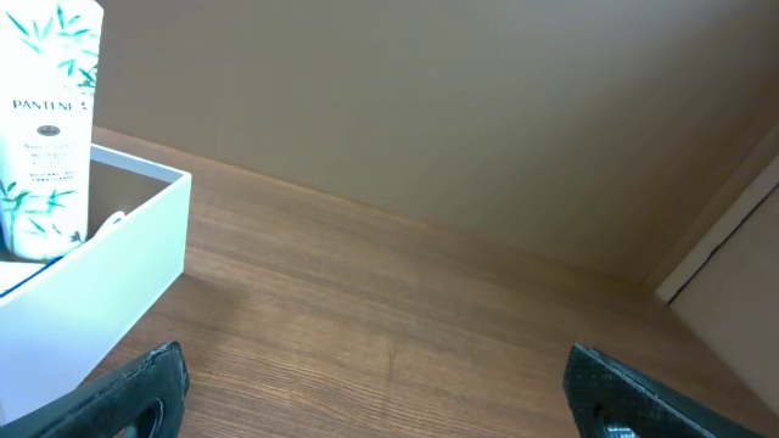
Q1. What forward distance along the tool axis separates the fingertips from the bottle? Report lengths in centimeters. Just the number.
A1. 20.1

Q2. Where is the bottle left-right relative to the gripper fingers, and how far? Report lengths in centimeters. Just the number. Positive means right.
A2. -21.3

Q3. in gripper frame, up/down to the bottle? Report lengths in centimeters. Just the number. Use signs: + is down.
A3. -7.7

